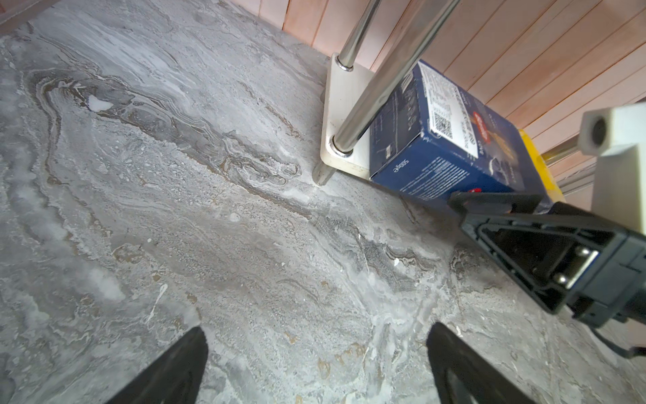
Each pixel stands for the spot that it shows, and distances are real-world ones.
The direct distance between the point at (239,231) and the point at (503,63) works out to 0.584 m.
The distance between the camera and the point at (295,346) comes out to 0.212 m.
Between the point at (263,333) and the point at (388,259), the greater distance from the camera belongs to the point at (388,259).
As the crow flies, the point at (388,259) to the point at (295,346) is 0.153 m.
Straight-line distance, the point at (262,264) to the point at (472,305): 0.300 m.
